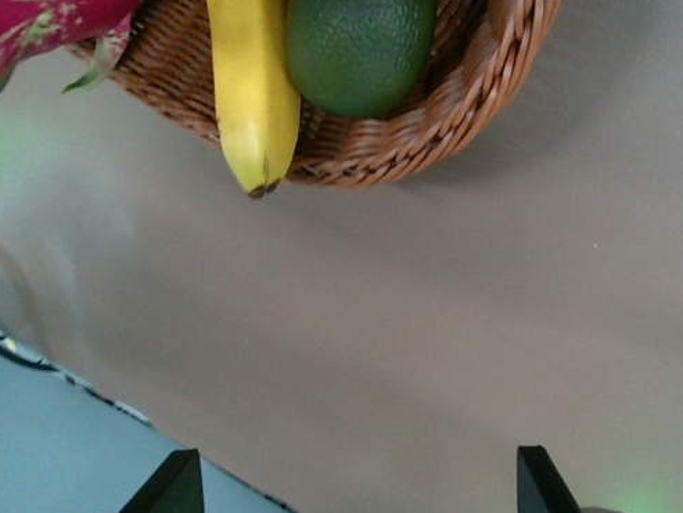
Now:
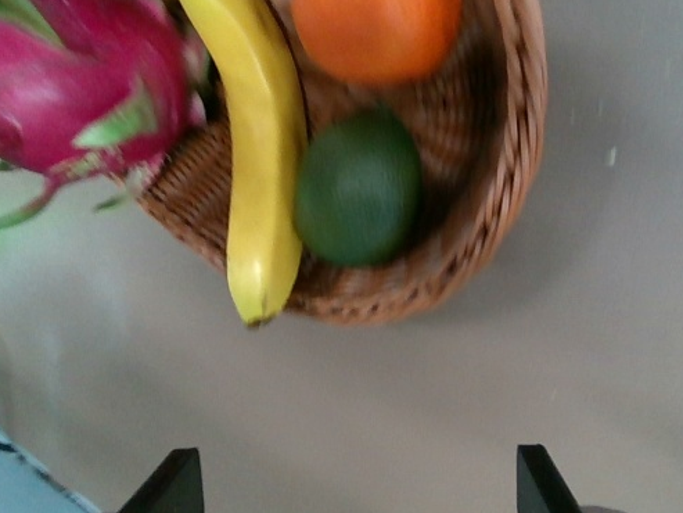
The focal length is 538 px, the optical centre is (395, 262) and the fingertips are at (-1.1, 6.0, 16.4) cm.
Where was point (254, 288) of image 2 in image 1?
[252, 153]
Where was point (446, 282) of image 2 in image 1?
[471, 118]
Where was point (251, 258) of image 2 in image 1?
[244, 118]
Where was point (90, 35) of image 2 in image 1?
out of view
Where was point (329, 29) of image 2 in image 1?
out of view
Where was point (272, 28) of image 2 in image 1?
out of view
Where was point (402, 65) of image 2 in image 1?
out of view
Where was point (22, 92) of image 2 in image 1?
out of view
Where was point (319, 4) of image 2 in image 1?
out of view
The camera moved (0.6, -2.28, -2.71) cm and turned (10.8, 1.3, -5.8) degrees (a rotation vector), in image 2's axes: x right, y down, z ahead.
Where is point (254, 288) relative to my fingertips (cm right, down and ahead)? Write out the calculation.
Match in image 1: (252, 153)
Lens distortion: small
With the camera's turn undone = (252, 153) rotated by (-10.8, -1.3, 5.8) degrees = (249, 241)
Shift in y = 241 - 288 = -47 px
Pixels from centre = 241 - 262 = -21 px
Depth = (focal length × move down - pixels from centre × move ahead) / shift = (538 × (-2.28) - (-21) × (-2.71)) / (-47) = (-1226.64 - 56.91) / (-47) = -1283.55 / (-47) = 27.3 cm
Right of the camera = (x - centre x) × depth / focal length = (254 - 395) × 27.3 / 538 = -7.2 cm
Down from the camera = (y - centre y) × depth / focal length = (288 - 262) × 27.3 / 538 = 1.3 cm
From the fingertips = (right, down, depth) - fingertips = (-7.2, 1.3, 27.3) - (-1.1, 6.0, 16.4) = (-6.1, -4.7, 10.9) cm
Between the fingers? no
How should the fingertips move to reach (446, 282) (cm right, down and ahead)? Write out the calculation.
Match in image 1: (471, 118)
Lens distortion: small
With the camera's turn undone = (471, 118) rotated by (-10.8, -1.3, 5.8) degrees = (465, 230)
Shift in y = 230 - 282 = -52 px
Pixels from centre = 230 - 262 = -32 px
Depth = (focal length × move down - pixels from centre × move ahead) / shift = (538 × (-2.28) - (-32) × (-2.71)) / (-52) = (-1226.64 - 86.72) / (-52) = -1313.36 / (-52) = 25.3 cm
Right of the camera = (x - centre x) × depth / focal length = (446 - 395) × 25.3 / 538 = 2.4 cm
Down from the camera = (y - centre y) × depth / focal length = (282 - 262) × 25.3 / 538 = 0.9 cm
From the fingertips = (right, down, depth) - fingertips = (2.4, 0.9, 25.3) - (-1.1, 6.0, 16.4) = (3.5, -5.1, 8.9) cm
Between the fingers? no
